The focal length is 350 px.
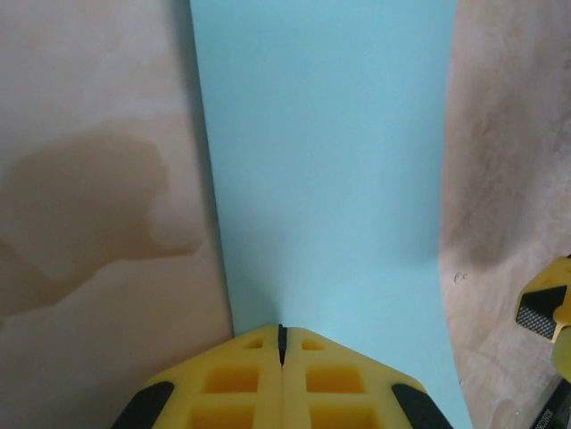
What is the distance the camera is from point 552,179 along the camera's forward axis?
229 millimetres

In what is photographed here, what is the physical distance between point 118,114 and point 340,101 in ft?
0.19

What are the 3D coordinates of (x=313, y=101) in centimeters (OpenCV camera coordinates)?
(0.9, -3.0, 8.9)

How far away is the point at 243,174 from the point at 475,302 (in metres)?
0.16

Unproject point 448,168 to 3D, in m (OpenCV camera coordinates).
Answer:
(0.067, -0.019, 0.139)

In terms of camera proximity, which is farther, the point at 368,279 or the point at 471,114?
the point at 471,114

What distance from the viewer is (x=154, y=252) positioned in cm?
7.0

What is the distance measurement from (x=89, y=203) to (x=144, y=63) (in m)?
0.03

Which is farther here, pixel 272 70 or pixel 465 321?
pixel 465 321

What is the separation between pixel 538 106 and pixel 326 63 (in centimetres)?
16.4

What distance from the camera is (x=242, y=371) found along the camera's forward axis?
0.07 meters

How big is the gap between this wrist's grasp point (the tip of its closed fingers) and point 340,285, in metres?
0.03

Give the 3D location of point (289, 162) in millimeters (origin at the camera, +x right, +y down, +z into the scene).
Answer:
(2, -14, 88)

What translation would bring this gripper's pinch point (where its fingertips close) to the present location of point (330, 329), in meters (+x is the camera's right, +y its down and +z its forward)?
(0.015, 0.001, 0.016)

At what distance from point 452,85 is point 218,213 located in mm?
105

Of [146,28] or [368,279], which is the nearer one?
[146,28]

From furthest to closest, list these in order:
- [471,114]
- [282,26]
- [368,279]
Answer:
[471,114], [368,279], [282,26]

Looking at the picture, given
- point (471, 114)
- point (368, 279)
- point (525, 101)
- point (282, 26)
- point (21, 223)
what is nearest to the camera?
point (21, 223)

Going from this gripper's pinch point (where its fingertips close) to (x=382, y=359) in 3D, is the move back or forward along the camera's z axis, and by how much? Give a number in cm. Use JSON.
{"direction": "forward", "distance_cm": 3.9}

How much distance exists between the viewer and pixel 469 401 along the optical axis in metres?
0.21

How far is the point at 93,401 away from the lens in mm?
68

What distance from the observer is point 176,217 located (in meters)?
0.07

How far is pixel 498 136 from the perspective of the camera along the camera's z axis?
0.16m

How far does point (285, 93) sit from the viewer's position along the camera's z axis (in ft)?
0.27

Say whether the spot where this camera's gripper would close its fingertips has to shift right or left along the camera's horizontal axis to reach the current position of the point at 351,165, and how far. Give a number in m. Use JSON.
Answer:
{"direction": "right", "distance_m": 0.020}

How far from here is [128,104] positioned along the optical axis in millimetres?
62
